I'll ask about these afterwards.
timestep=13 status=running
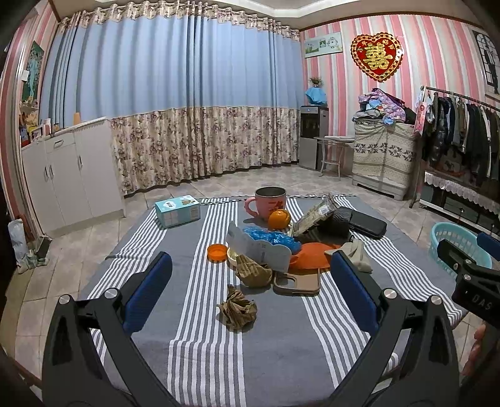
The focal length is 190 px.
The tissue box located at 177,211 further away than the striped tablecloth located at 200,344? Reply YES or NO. YES
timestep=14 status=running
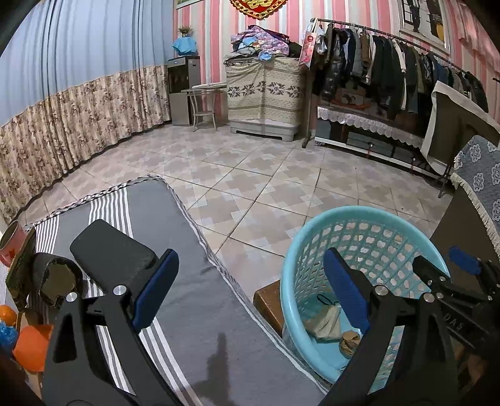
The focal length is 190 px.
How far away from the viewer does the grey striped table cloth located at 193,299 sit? 173 millimetres
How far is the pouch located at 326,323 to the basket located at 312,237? 215 millimetres
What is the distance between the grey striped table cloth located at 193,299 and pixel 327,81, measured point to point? 1760 millimetres
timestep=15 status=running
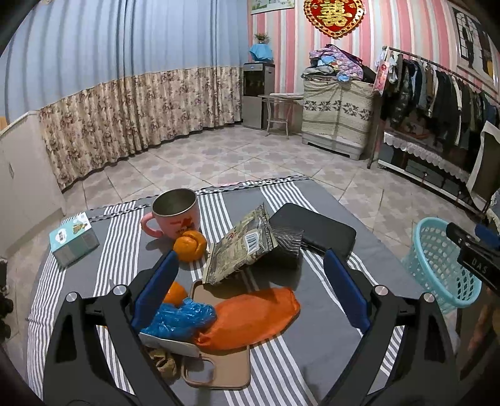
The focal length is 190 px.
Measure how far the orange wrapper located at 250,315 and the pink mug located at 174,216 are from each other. 175 millimetres
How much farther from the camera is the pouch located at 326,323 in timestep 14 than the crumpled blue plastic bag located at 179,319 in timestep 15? 140 millimetres
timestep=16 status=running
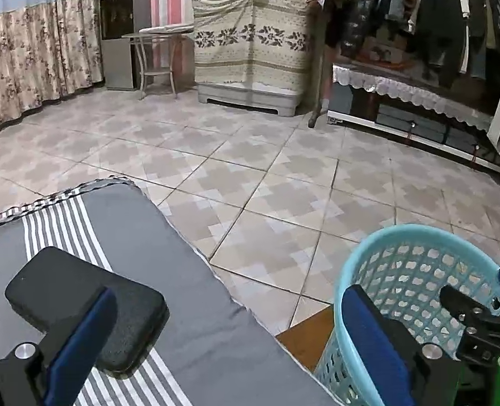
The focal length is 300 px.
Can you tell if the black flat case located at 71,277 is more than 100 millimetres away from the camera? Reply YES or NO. YES
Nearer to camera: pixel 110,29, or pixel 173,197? Pixel 173,197
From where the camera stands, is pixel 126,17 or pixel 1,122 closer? Pixel 1,122
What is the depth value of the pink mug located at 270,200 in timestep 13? 454 millimetres
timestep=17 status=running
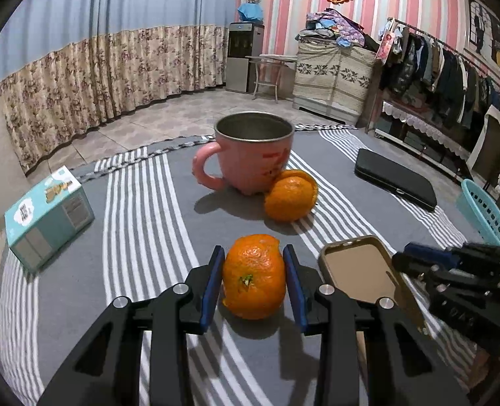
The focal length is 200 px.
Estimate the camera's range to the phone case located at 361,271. 152 millimetres
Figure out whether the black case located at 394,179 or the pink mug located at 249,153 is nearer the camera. The pink mug
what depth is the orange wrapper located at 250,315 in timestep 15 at 194 millimetres
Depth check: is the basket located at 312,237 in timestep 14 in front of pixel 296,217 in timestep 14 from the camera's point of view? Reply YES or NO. YES
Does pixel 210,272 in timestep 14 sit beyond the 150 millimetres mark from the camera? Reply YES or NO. YES
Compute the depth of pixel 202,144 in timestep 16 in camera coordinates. 1567 millimetres
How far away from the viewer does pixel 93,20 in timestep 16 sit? 2153 millimetres
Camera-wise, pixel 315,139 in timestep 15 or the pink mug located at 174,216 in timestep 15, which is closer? The pink mug located at 174,216 in timestep 15
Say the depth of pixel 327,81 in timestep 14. 1332 millimetres
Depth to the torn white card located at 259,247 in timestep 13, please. 297 millimetres
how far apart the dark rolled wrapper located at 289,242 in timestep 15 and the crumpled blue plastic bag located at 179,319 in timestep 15 161 millimetres
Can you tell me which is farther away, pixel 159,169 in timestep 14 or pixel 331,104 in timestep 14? Pixel 331,104 in timestep 14
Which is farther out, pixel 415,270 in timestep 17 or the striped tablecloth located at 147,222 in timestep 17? The striped tablecloth located at 147,222 in timestep 17
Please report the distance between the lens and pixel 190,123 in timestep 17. 1579 millimetres
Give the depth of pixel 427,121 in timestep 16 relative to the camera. 1701 millimetres
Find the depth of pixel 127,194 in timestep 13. 2059 millimetres
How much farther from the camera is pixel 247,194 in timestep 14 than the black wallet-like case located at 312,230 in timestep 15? 839 millimetres
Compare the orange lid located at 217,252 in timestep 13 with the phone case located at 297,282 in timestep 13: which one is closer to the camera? The phone case
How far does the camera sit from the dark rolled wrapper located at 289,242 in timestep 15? 241 millimetres
